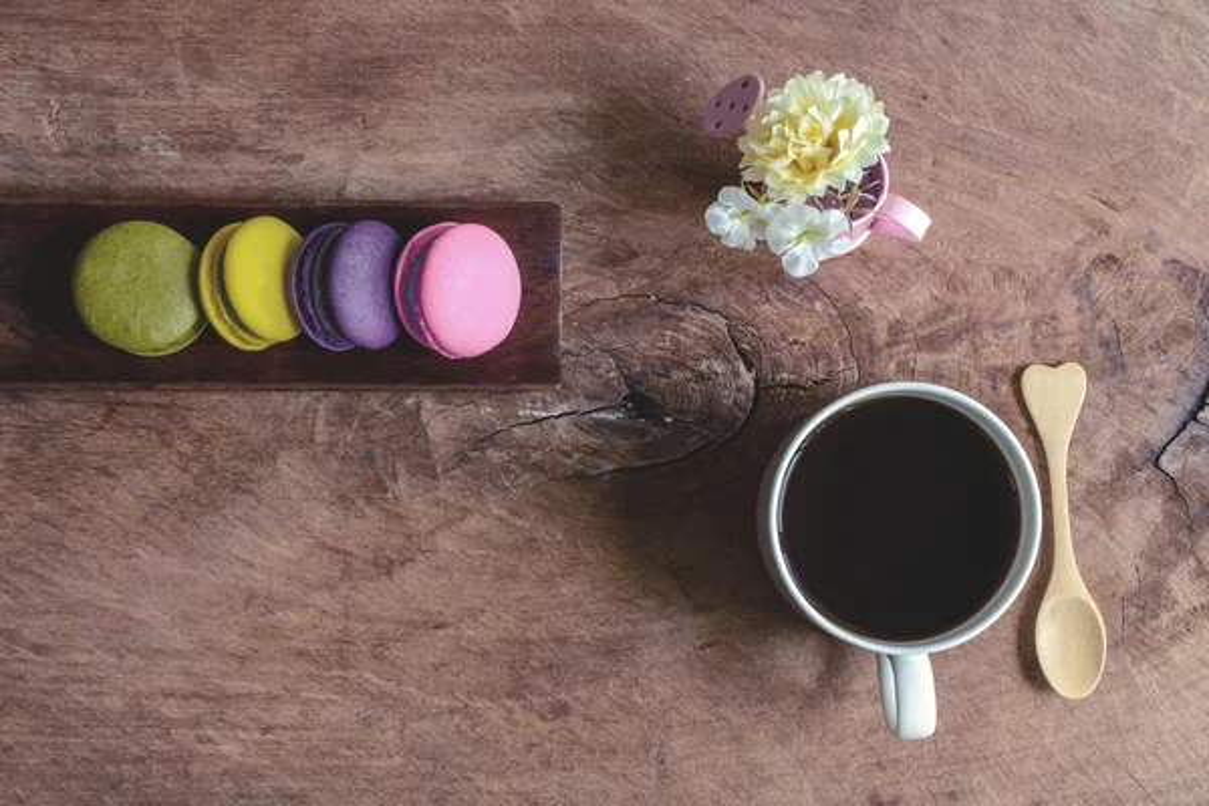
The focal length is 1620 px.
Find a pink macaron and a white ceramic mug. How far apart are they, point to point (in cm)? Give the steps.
Pink macaron: pixel (458, 289), depth ≈ 51.3 cm
White ceramic mug: pixel (907, 653), depth ≈ 51.0 cm
Gap across the image ≈ 18.2 cm
Depth gap = 51.3 - 51.0 = 0.3 cm
Total distance = √(gap across the image² + depth gap²) = √(18.2² + 0.3²) = 18.2 cm
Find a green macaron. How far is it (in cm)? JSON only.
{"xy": [140, 289], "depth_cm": 51.9}
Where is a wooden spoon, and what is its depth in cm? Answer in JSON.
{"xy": [1064, 591], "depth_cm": 55.7}
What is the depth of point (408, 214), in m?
0.538
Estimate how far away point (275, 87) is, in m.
0.554
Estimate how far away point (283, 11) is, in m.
0.554
